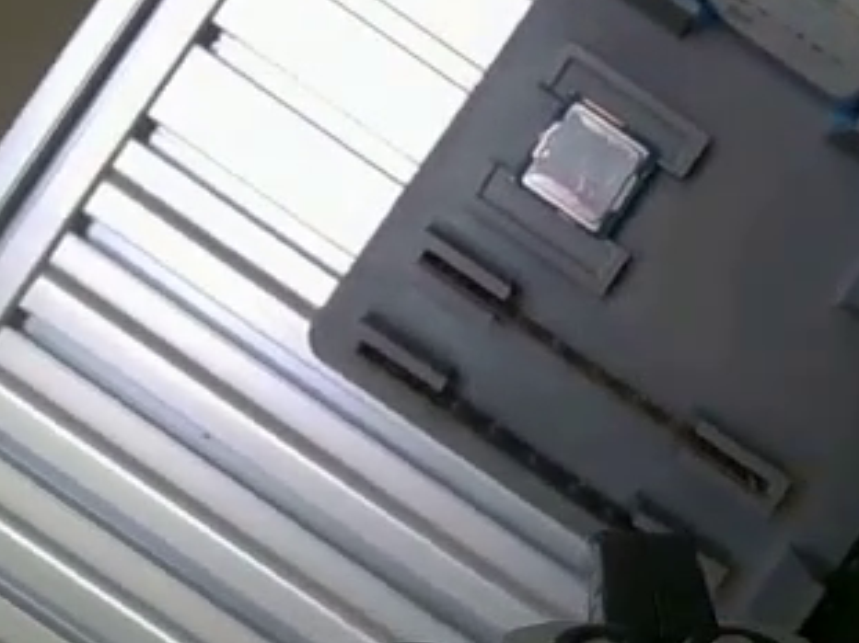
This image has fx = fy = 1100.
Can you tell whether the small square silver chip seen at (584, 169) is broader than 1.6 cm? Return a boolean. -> true
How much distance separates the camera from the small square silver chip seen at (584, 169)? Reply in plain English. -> Its depth is about 35.8 cm.
